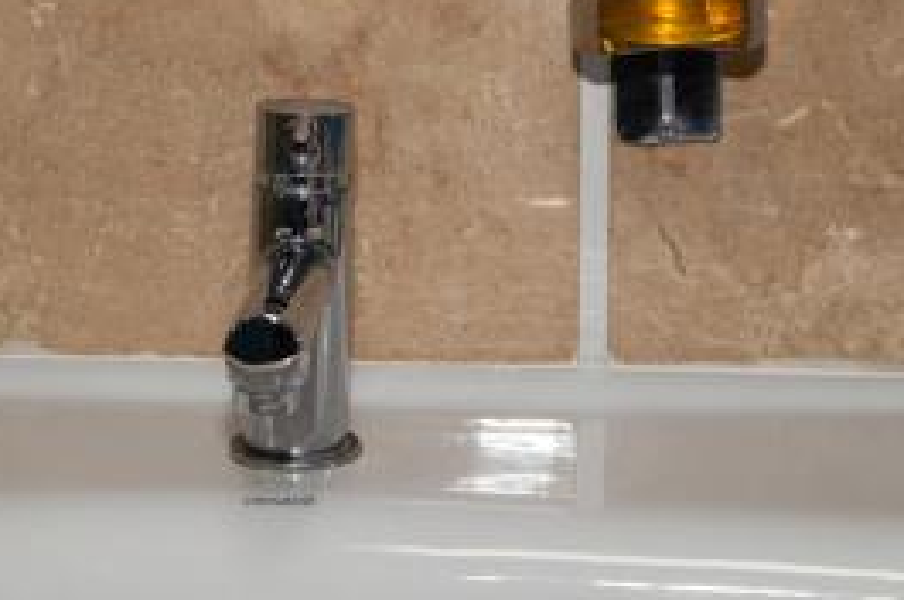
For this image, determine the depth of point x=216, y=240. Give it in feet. about 4.0 ft
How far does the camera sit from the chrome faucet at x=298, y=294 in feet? about 3.6 ft
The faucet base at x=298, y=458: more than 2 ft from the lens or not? yes
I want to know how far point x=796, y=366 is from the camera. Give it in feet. about 4.0 ft
